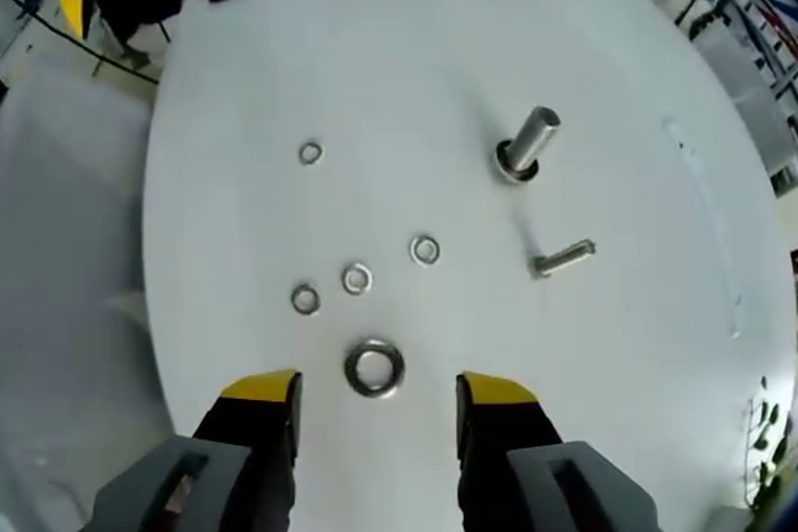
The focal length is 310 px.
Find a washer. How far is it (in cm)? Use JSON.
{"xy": [368, 348], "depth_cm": 17.8}
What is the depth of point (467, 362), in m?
0.17
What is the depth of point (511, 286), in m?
0.18
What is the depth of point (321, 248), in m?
0.20
